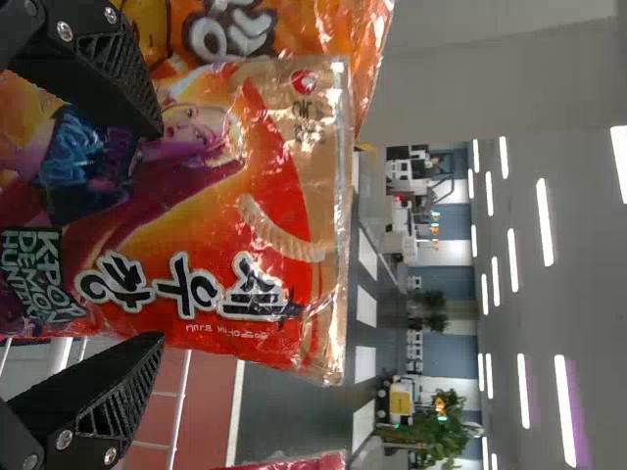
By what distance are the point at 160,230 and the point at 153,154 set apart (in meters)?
0.036

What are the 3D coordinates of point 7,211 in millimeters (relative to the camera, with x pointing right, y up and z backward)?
(-137, 10, -169)

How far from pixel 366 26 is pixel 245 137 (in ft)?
0.376

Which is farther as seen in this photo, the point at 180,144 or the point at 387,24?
the point at 387,24

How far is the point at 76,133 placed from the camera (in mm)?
170

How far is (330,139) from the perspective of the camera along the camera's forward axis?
0.627ft

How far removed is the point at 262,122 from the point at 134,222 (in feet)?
0.241

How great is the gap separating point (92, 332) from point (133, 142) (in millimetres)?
95

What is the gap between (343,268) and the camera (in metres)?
0.197

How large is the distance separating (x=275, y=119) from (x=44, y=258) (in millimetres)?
120

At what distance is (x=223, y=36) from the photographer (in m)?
0.216

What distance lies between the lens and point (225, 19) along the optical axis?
21.7 cm

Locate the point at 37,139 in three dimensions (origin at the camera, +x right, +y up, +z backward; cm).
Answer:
(-12.6, 4.2, -17.2)

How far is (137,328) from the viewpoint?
0.581ft

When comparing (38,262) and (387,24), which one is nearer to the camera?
(38,262)

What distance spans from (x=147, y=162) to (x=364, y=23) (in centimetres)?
15.4

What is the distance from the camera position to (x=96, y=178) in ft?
0.555

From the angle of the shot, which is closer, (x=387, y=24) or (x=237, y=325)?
(x=237, y=325)

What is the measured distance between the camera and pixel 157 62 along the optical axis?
0.221 meters

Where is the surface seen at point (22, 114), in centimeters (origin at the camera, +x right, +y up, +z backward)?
(-13.6, 5.5, -17.6)

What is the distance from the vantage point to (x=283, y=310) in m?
0.176
